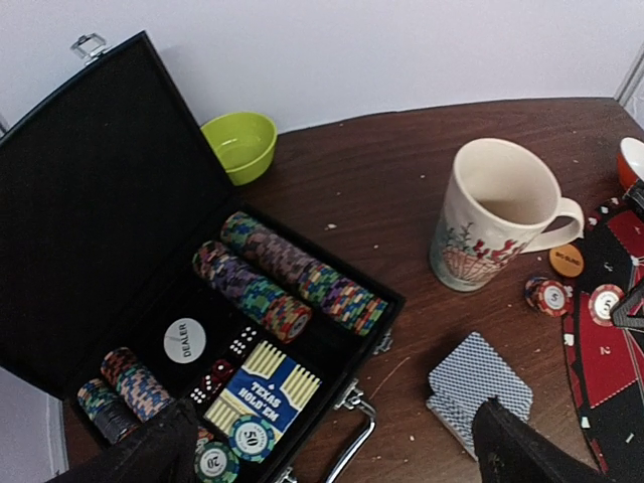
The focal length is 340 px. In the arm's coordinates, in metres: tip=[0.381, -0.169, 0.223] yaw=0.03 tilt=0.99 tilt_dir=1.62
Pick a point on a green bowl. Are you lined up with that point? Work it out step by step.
Green bowl: pixel (243, 138)
Spot straight below the gripper: (341, 434)
Offset right in the picture: about -0.131 m
Offset up in the picture: about 0.349 m
Picture right, in the arm's axes = (cos(yaw), sin(yaw)) = (cos(0.03), sin(0.03)) = (1.000, 0.030)
Picture up, in the arm's axes = (-sin(yaw), cos(yaw)) = (-0.030, 1.000)
Move = offset right * picture right + offset up * picture up = -0.131 * (1.000, 0.030) + 0.349 * (-0.030, 1.000) = (-0.141, 0.345) m
Goal = tip + move = (0.381, -0.169) + (-0.141, 0.345) = (0.240, 0.176) m
Distance to move = sqrt((-0.141)^2 + 0.345^2) = 0.373 m
Lined up (within 0.02 m)? 0.373 >= 0.02, so no
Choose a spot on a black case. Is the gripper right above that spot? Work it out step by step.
Black case: pixel (115, 188)
Spot straight below the gripper: (341, 434)
Offset right in the picture: about -0.199 m
Offset up in the picture: about 0.176 m
Picture right, in the arm's axes = (cos(yaw), sin(yaw)) = (cos(0.03), sin(0.03)) = (1.000, 0.030)
Picture up, in the arm's axes = (-sin(yaw), cos(yaw)) = (-0.030, 1.000)
Move = offset right * picture right + offset up * picture up = -0.199 * (1.000, 0.030) + 0.176 * (-0.030, 1.000) = (-0.204, 0.170) m
Goal = tip + move = (0.381, -0.169) + (-0.204, 0.170) = (0.177, 0.001) m
Distance to move = sqrt((-0.204)^2 + 0.170^2) = 0.266 m
Lined up (within 0.02 m)? 0.266 >= 0.02, so no
